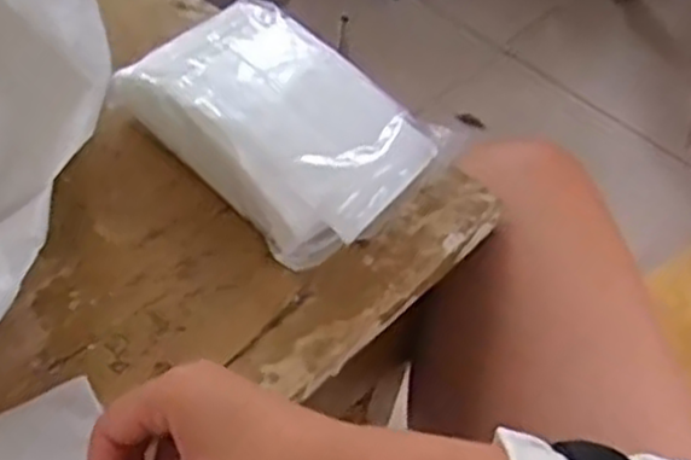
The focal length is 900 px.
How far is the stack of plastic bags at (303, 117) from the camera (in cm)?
53.1
